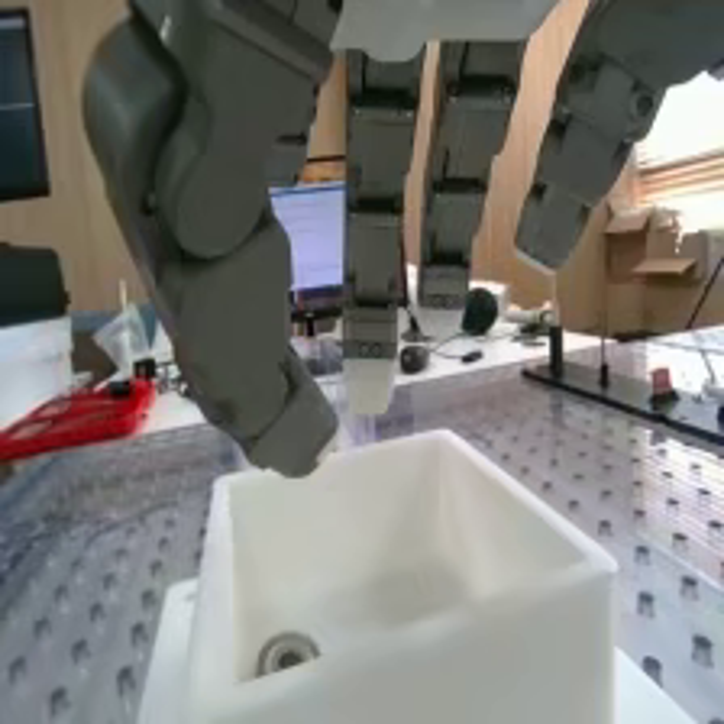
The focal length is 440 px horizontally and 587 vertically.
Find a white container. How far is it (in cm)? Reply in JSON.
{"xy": [428, 583], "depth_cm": 20.1}
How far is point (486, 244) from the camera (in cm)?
299.0
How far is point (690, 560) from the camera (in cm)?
21.2
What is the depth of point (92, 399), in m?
0.894
